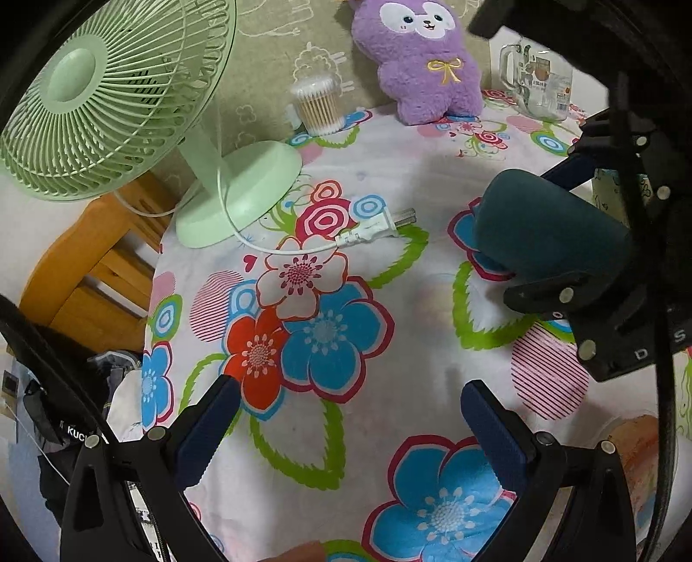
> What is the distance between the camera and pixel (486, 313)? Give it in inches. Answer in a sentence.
Measured from the camera, pixel (486, 313) is 6 inches away.
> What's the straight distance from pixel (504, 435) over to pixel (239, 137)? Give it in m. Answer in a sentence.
From pixel (504, 435) to pixel (239, 137) it is 0.42 metres.
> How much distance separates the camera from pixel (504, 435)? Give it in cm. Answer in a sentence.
Seen from the camera, pixel (504, 435) lies at a depth of 7 centimetres.
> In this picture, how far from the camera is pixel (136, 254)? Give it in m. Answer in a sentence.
Measured from the camera, pixel (136, 254) is 0.38 metres away.
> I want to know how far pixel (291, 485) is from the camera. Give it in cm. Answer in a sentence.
Relative to the camera, pixel (291, 485) sits at a depth of 12 centimetres.
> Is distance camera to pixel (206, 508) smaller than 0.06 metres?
no
